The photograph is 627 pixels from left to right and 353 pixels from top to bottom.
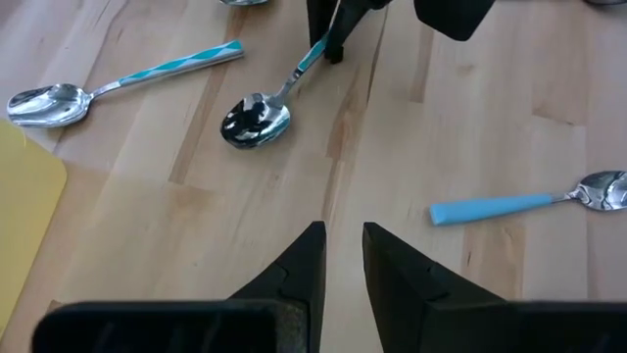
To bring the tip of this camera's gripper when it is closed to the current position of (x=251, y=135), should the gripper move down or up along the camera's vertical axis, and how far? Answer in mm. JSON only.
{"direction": "up", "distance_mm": 50}

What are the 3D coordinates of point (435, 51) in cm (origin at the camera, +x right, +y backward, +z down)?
(10.2, -27.0, -10.9)

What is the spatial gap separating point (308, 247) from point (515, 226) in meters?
0.20

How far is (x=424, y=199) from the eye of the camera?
0.23 m

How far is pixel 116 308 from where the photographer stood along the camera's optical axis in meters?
0.04

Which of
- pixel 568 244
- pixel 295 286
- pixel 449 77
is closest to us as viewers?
pixel 295 286

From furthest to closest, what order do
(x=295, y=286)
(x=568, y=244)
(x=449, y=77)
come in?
1. (x=449, y=77)
2. (x=568, y=244)
3. (x=295, y=286)

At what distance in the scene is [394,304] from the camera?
0.07 m

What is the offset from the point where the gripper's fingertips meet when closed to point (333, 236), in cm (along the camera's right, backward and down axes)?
(0.2, -11.3, 2.1)

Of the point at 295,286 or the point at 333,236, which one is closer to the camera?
the point at 295,286

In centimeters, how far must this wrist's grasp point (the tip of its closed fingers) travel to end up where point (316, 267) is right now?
3.8

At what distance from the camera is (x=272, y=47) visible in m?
0.27

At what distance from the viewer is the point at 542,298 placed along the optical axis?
212 millimetres

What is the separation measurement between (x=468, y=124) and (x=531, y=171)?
0.06 meters

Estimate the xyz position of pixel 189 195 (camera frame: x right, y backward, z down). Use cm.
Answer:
(-9.2, -23.0, 1.2)

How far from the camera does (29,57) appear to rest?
0.26 meters

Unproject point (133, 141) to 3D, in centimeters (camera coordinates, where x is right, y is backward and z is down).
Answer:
(-14.0, -24.1, -2.9)

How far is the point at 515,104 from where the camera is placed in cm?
25.6

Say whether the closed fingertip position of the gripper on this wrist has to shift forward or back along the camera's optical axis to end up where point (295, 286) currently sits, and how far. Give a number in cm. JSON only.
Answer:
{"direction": "back", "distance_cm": 4.7}

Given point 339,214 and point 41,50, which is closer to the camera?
point 339,214

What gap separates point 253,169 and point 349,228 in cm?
8.3

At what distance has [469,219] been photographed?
0.22 metres

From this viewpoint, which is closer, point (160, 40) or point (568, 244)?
point (568, 244)

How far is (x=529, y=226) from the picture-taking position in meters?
0.23

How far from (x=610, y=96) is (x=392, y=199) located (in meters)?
0.21

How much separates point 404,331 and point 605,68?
0.33 m

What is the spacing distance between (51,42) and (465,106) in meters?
0.35
